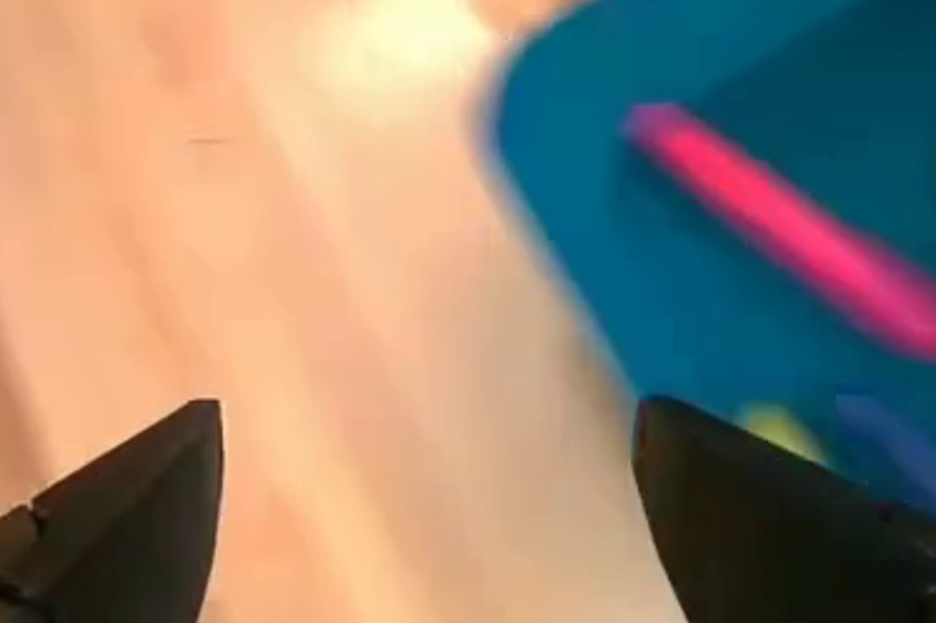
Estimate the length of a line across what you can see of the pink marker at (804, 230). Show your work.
Physical span ≈ 1.6 cm
Endpoints: (781, 265), (819, 209)
Span in the image = √((819 − 781)² + (265 − 209)²) = 68 px
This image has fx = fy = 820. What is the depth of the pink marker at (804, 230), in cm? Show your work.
Depth = focal length × physical span / span in the image = 820 × 1.6 / 68 = 19.3 cm
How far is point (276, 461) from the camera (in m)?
0.25
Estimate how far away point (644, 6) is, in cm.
16.2
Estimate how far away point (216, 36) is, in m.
0.28
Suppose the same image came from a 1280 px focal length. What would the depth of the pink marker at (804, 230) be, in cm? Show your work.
Depth = focal length × physical span / span in the image = 1280 × 1.6 / 68 = 30.1 cm
